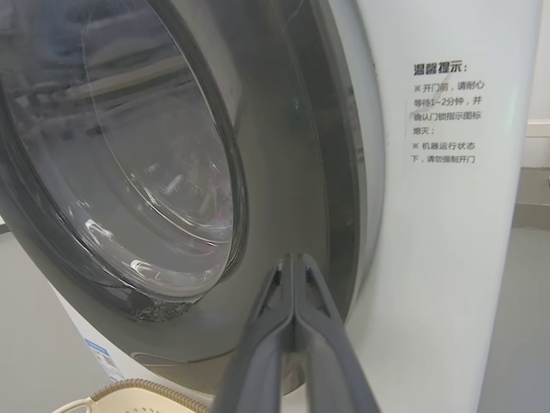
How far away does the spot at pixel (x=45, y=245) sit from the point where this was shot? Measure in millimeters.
Approximately 392 millimeters.

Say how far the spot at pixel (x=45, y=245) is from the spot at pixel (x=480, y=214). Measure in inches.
Approximately 16.9 inches.

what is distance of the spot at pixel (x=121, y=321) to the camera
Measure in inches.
Approximately 14.4 inches.

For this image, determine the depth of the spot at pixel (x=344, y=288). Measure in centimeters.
Approximately 17.1 centimeters.

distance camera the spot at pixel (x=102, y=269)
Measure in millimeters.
Approximately 378 millimeters.

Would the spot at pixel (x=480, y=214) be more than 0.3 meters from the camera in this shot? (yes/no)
No.

